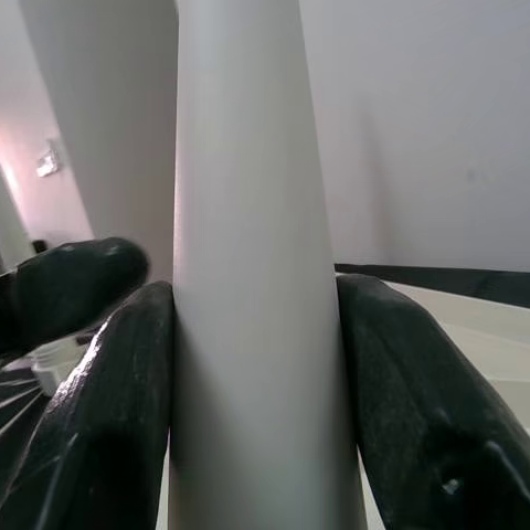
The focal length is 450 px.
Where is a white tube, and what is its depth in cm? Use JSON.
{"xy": [264, 455], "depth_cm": 7.0}
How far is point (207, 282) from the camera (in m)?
0.08
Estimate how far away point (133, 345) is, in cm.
6.7
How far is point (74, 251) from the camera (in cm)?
14.5
